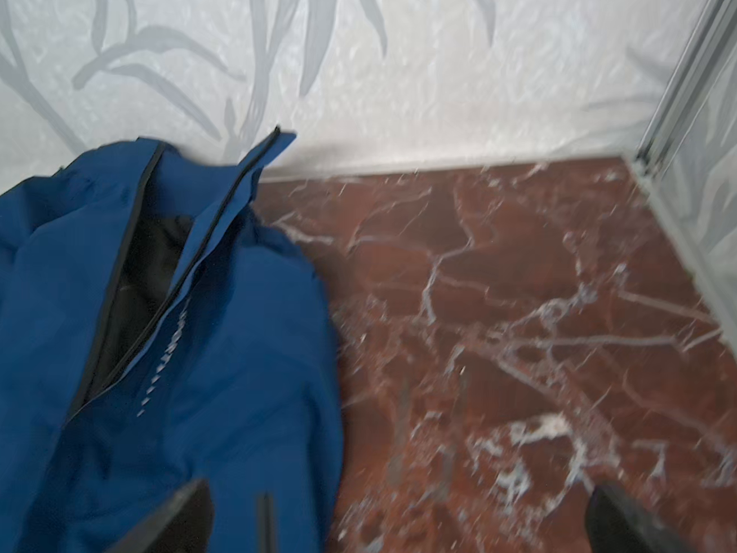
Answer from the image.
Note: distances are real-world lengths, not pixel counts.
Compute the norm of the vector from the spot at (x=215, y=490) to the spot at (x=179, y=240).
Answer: 26.0 cm
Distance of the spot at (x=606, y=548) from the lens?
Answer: 8.1 cm
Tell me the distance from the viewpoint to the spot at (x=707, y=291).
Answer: 35.8 cm
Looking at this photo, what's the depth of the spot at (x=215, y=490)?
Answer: 29.3 cm
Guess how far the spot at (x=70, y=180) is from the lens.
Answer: 46.8 cm
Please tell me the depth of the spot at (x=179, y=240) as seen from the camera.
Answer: 44.4 cm
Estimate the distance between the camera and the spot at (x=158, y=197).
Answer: 48.8 cm
